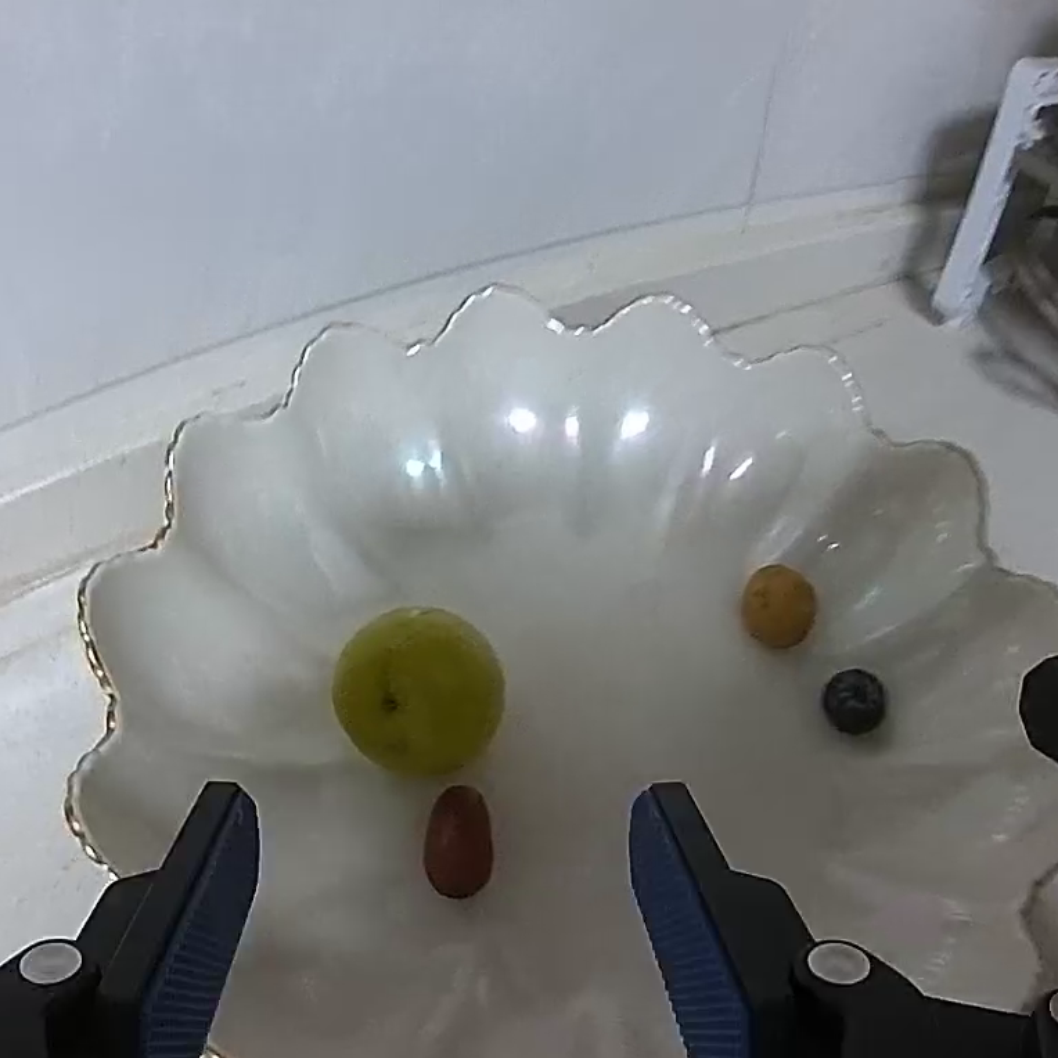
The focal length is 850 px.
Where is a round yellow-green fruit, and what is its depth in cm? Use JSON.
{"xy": [418, 690], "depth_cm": 22.6}
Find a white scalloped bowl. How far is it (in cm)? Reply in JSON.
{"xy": [579, 489], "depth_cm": 30.9}
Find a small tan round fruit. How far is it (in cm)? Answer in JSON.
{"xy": [780, 596], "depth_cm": 26.7}
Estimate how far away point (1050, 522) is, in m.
0.33
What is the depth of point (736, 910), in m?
0.08
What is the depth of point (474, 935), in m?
0.22
